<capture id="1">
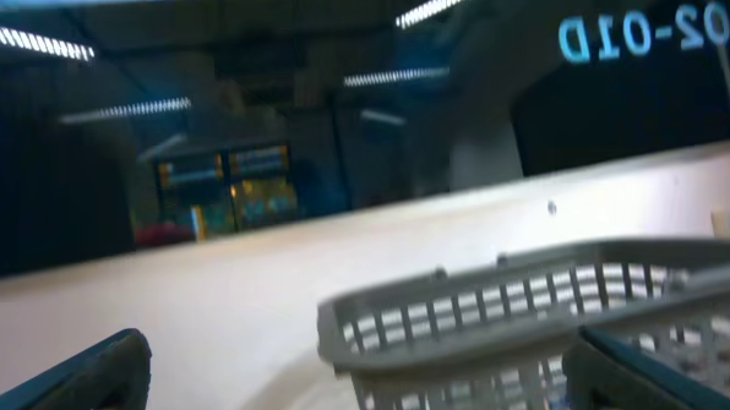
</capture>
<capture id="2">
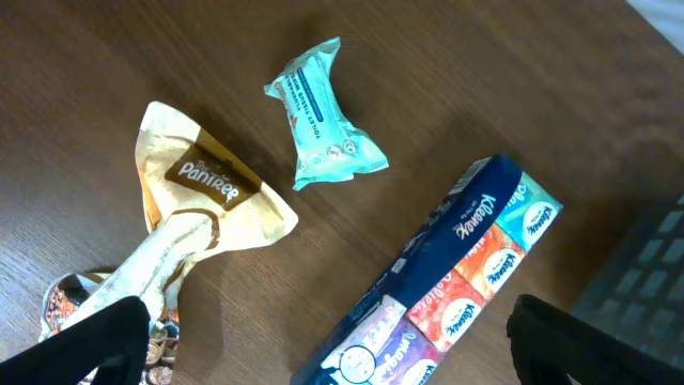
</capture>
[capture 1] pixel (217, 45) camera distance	682 mm
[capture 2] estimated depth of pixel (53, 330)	262 mm
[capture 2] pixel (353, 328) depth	270 mm
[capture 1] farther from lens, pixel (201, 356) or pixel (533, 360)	pixel (201, 356)
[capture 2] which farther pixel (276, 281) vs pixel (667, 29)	pixel (667, 29)
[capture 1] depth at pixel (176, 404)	603 mm
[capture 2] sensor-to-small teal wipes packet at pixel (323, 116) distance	281 mm
